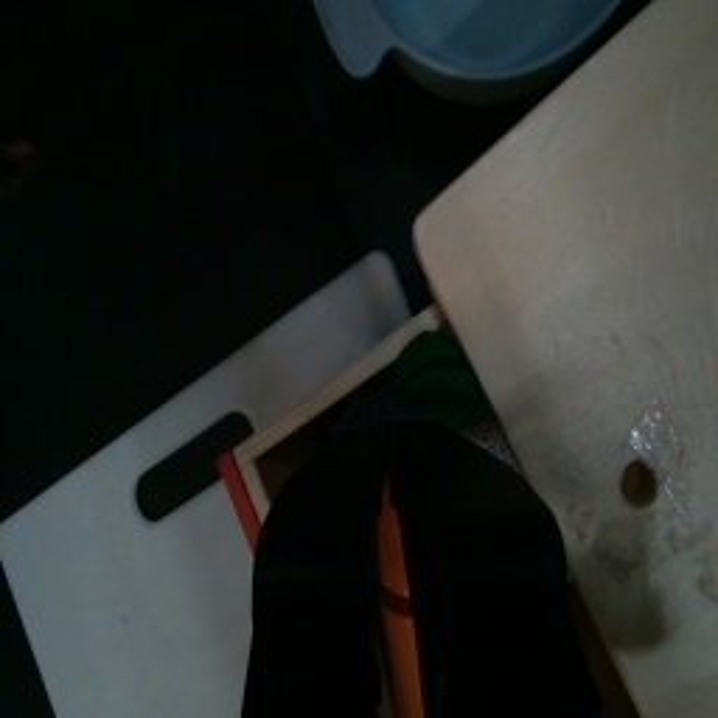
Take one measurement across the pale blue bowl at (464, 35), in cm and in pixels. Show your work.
Physical span ≈ 9.6 cm
Edge pixels: (335, 51), (579, 51)
Span in pixels = 579 − 335 = 244 px
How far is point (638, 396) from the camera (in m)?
0.110
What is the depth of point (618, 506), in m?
0.111
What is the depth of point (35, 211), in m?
0.271
